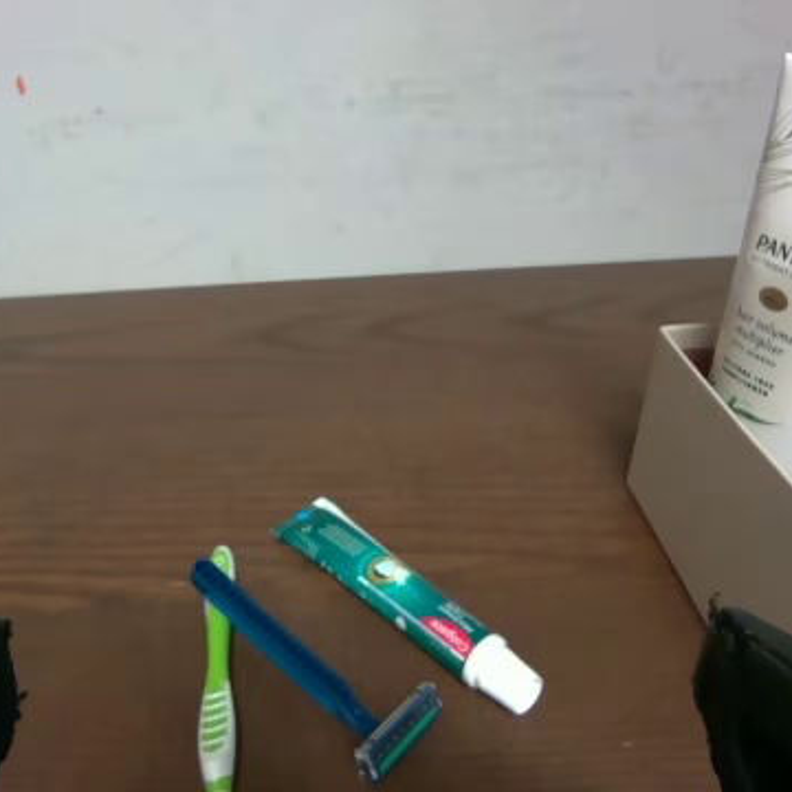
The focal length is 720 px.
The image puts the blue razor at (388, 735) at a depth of 24.7 cm.
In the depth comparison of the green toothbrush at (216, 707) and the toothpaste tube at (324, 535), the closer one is the green toothbrush.
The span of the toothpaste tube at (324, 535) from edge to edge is 2.1 cm.
